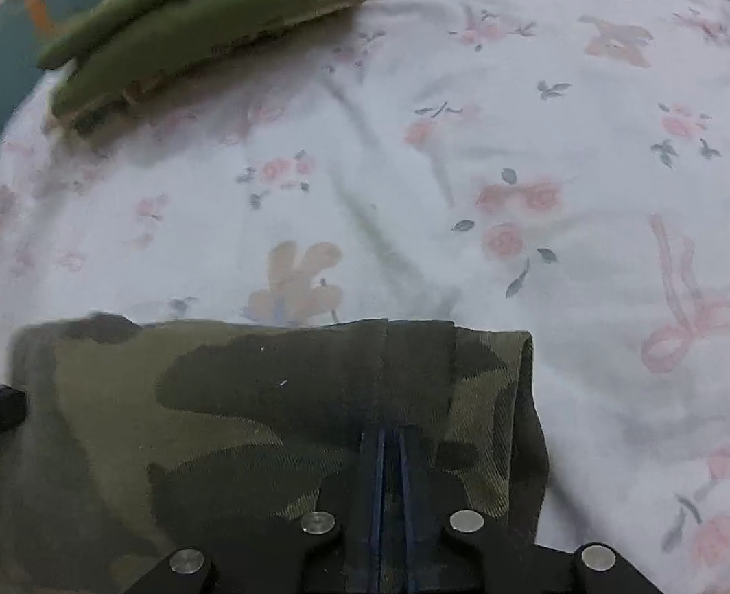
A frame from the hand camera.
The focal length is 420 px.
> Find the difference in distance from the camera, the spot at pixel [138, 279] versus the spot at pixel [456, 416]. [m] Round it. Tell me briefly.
Roughly 0.12m farther from the camera.
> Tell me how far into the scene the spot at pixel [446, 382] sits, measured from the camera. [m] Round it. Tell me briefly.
About 0.12m from the camera.
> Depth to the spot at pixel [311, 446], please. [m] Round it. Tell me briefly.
0.12m or so.
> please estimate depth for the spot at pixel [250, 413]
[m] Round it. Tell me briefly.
Approximately 0.13m.
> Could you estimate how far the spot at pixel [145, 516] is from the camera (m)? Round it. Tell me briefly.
0.12m.
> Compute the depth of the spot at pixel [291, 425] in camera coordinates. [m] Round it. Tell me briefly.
0.12m, roughly.
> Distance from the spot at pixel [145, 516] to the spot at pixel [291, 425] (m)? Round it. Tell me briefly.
The distance is about 0.06m.
